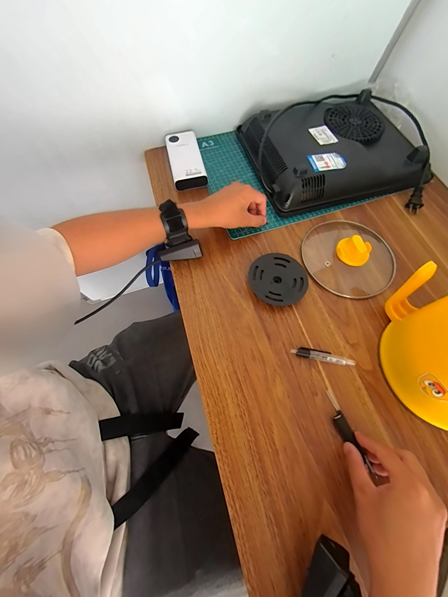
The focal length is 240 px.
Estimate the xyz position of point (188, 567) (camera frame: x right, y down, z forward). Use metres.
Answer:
(-0.052, 0.393, 0.355)

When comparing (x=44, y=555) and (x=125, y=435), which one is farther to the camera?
(x=125, y=435)

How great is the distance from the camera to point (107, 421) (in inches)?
15.77

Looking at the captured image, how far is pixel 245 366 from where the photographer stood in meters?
0.351

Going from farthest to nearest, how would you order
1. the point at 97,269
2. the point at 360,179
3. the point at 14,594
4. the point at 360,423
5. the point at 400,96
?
the point at 400,96 > the point at 360,179 > the point at 97,269 > the point at 360,423 > the point at 14,594

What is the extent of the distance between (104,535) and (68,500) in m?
0.098

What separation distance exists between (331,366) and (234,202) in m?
0.293

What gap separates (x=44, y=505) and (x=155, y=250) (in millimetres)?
751

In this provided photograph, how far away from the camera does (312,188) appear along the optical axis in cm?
45.0

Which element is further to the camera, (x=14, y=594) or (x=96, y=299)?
(x=96, y=299)

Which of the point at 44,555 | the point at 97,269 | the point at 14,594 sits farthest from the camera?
the point at 97,269

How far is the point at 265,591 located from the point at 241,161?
669 mm

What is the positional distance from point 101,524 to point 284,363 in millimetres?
310

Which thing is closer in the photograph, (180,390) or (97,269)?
(97,269)

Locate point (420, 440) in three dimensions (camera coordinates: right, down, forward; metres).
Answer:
(0.259, 0.187, 0.320)

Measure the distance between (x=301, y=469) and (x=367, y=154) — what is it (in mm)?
574

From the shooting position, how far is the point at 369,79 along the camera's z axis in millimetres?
574

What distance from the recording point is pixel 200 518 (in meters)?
0.408

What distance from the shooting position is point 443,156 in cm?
59.1

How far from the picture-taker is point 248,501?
0.939ft

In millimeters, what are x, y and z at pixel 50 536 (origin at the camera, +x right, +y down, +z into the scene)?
(-178, 245, 250)

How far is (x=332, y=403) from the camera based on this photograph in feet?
1.090

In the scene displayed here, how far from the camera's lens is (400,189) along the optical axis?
495 mm
